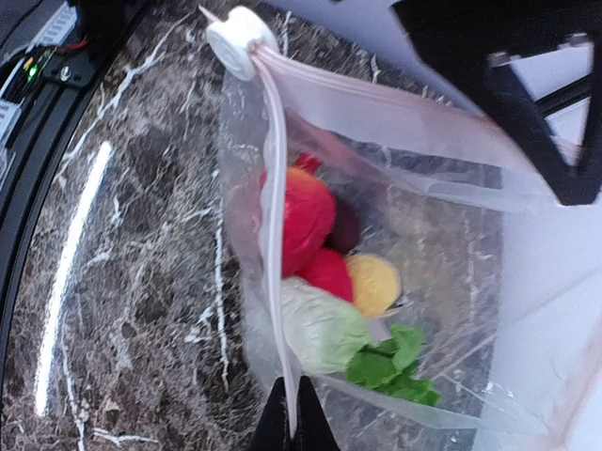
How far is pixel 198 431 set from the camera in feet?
0.936

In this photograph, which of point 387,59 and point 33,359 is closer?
point 33,359

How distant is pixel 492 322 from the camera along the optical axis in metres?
0.483

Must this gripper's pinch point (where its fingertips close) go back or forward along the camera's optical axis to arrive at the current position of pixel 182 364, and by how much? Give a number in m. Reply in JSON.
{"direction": "forward", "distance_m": 0.202}

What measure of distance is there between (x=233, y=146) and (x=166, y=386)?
0.901 ft

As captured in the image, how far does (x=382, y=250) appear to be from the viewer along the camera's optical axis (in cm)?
40.9

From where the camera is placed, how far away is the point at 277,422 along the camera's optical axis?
0.067m

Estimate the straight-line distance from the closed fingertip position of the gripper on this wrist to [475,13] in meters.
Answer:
0.112

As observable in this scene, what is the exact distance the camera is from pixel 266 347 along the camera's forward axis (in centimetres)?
33.0

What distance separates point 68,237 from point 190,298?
0.472 ft

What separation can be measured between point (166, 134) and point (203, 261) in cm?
14.8

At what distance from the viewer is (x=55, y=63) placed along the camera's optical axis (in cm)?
28.1

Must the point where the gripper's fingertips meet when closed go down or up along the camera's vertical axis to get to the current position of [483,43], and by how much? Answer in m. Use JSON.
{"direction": "up", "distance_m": 0.091}

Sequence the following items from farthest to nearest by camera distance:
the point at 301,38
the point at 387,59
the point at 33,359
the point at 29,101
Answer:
the point at 387,59 → the point at 301,38 → the point at 29,101 → the point at 33,359

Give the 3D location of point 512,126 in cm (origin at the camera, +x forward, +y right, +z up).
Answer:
(6.8, 5.8, 2.6)

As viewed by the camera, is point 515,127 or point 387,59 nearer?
point 515,127

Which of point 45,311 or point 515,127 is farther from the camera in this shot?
point 45,311

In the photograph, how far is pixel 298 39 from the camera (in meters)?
0.433

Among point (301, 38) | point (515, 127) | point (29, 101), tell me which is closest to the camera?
point (515, 127)

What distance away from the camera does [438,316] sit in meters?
0.434

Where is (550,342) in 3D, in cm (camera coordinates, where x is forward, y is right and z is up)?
(41.4, 45.4, -20.5)

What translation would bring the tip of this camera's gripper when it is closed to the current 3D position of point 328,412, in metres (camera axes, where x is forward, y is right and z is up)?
(0.251, 0.044, -0.173)

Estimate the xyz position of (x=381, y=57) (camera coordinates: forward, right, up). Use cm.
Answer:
(50.2, 15.7, 29.7)

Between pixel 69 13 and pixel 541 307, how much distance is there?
0.884 m

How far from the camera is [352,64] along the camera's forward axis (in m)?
0.463

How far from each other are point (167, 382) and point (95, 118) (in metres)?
0.296
